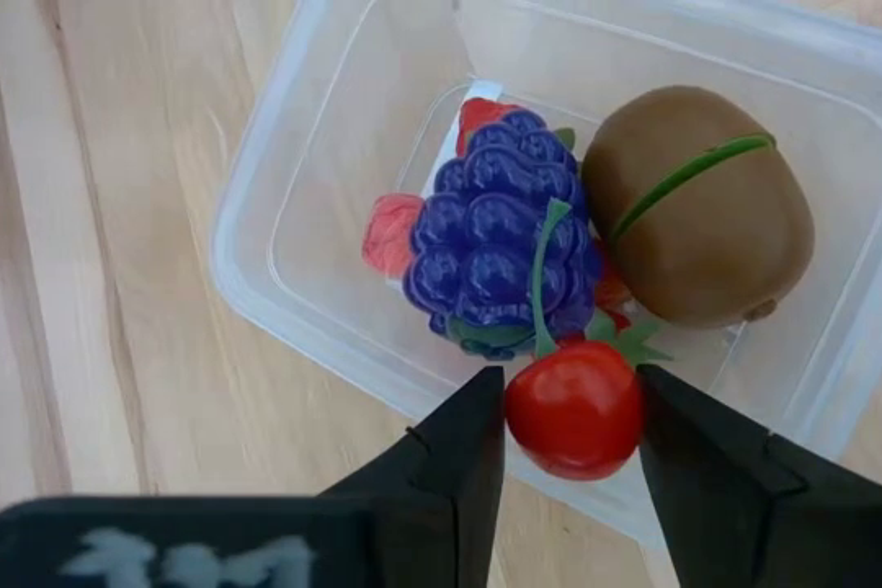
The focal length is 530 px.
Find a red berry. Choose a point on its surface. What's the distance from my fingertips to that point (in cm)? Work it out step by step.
Where the fingertips would meet: at (569, 386), depth ≈ 10.9 cm
Red berry: at (575, 407), depth ≈ 9.2 cm
Forward = object depth − fingertip depth = 9.2 − 10.9 = -1.7 cm
Right of the fingertips ≈ -0.1 cm
Down from the fingertips ≈ 0.1 cm
Total distance = √(forward² + right² + down²) = √((-1.7)² + (-0.1)² + 0.1²) = 1.7 cm
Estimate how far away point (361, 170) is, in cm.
20.4
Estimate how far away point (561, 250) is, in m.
0.12
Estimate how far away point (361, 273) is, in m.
0.20
